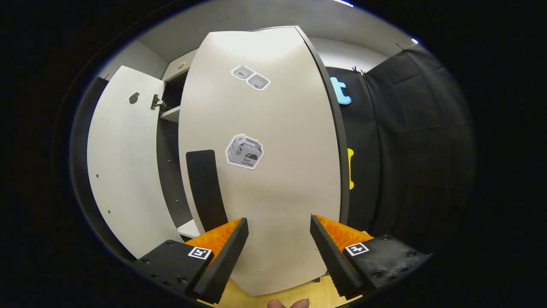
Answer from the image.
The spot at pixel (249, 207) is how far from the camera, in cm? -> 23 cm.
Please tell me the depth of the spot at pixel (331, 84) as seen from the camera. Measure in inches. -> 9 in.
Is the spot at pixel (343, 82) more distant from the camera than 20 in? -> Yes.
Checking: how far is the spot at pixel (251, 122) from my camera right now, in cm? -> 23 cm.
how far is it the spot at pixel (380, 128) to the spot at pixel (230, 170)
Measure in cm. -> 111 cm.
